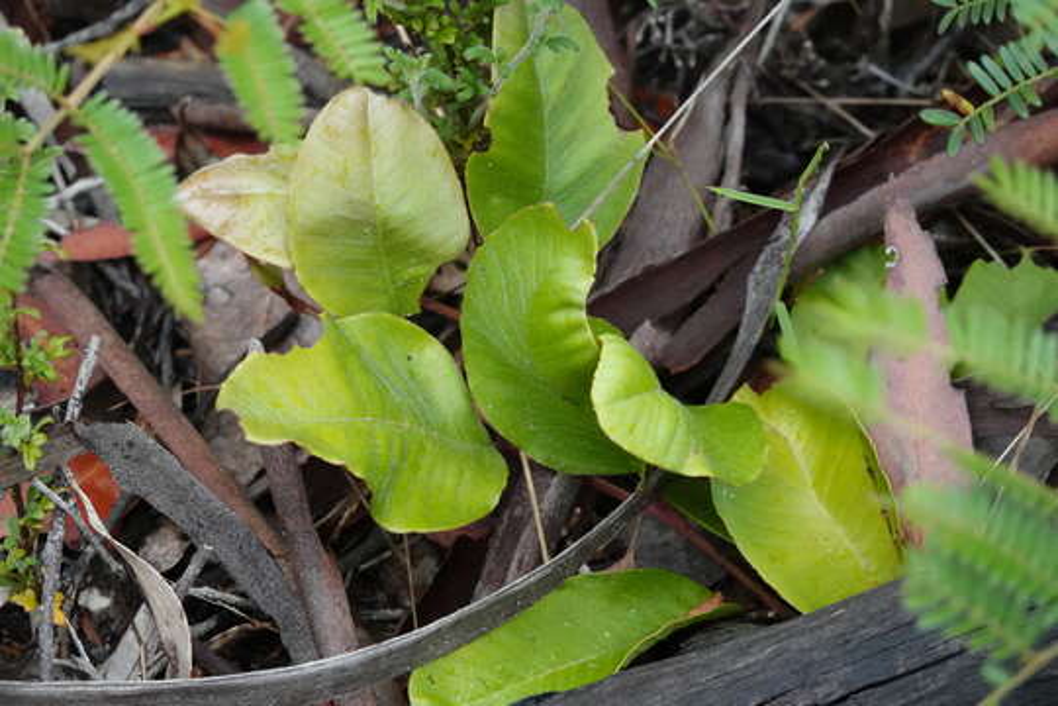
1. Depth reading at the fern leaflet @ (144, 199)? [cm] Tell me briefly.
About 40.1 centimeters.
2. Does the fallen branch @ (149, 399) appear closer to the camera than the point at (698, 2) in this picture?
yes
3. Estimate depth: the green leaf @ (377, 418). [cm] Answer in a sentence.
The depth is 47.5 centimeters.
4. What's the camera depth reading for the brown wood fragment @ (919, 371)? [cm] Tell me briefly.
Maybe 49.4 centimeters.
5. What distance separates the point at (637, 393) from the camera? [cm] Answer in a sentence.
It's about 45.9 centimeters away.
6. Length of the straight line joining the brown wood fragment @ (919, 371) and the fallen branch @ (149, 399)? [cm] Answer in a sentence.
The distance is about 22.1 centimeters.
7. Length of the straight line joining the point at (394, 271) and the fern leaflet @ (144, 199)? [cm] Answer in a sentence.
That's roughly 11.6 centimeters.
